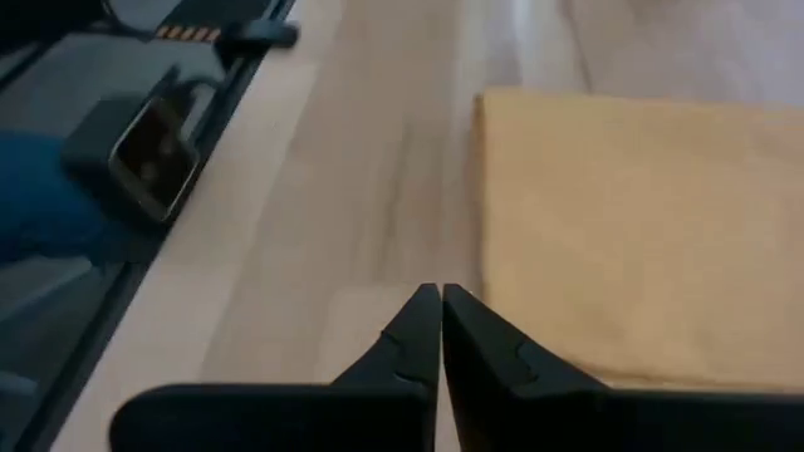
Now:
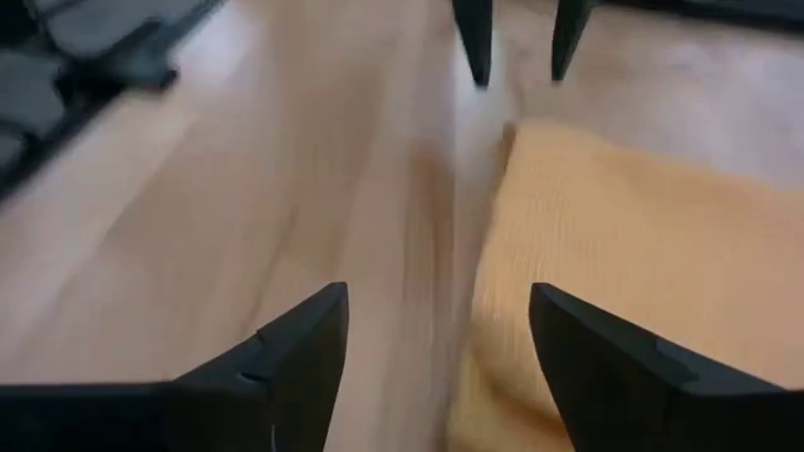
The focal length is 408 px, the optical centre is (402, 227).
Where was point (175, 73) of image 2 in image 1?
[297, 31]
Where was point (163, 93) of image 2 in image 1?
[292, 47]
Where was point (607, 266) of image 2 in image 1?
[641, 146]
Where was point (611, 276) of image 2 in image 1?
[644, 152]
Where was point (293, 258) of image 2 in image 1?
[413, 153]
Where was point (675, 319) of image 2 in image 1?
[693, 178]
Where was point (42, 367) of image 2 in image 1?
[280, 219]
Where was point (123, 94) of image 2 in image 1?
[268, 51]
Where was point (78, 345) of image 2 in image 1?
[296, 208]
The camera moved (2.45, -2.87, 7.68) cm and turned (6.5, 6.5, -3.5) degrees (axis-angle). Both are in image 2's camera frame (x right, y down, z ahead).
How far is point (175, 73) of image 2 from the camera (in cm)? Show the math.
In image 1: (297, 31)
Lens distortion: small
Corrected for the turn = (297, 31) rotated by (-6.5, -6.5, 3.5) degrees = (263, 73)
Shift in x = 263 - 175 = 88 px
Pixels from centre = 263 - 402 = -139 px
Depth = (focal length × move right - pixels from centre × move ahead) / shift = (408 × 2.45 - (-139) × 7.68) / 88 = (999.6 - (-1067.52)) / 88 = 2067.12 / 88 = 23.5 cm
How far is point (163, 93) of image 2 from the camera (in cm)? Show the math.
In image 1: (292, 47)
Lens distortion: small
Corrected for the turn = (292, 47) rotated by (-6.5, -6.5, 3.5) degrees = (257, 87)
Shift in x = 257 - 163 = 94 px
Pixels from centre = 257 - 402 = -145 px
Depth = (focal length × move right - pixels from centre × move ahead) / shift = (408 × 2.45 - (-145) × 7.68) / 94 = (999.6 - (-1113.6)) / 94 = 2113.2 / 94 = 22.5 cm
